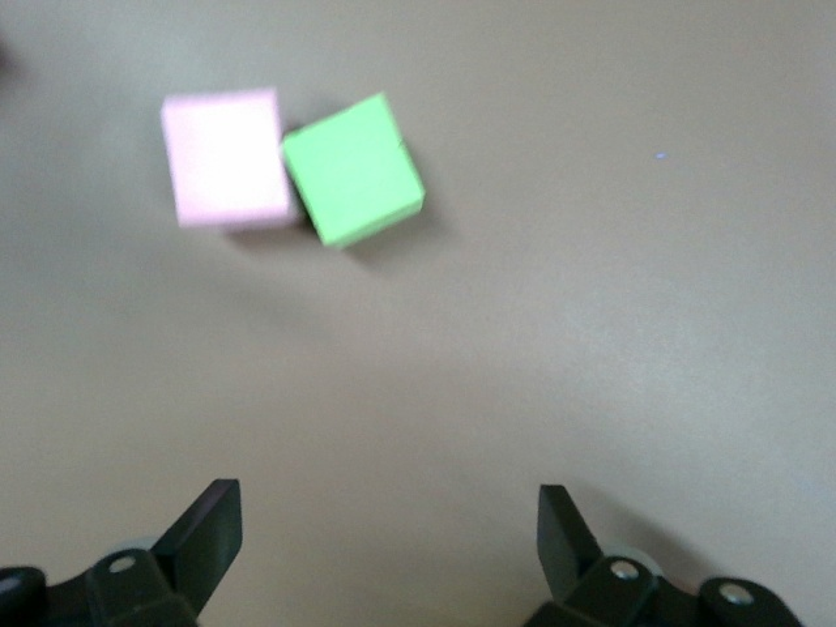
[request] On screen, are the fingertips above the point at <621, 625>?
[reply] yes
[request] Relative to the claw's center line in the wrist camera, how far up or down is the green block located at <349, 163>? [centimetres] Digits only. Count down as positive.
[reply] -13.6
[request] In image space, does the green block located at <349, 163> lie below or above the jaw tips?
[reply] above
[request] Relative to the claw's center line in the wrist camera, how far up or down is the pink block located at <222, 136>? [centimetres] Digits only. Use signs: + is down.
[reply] -15.0
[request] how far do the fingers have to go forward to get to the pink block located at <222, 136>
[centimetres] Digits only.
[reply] 12.0
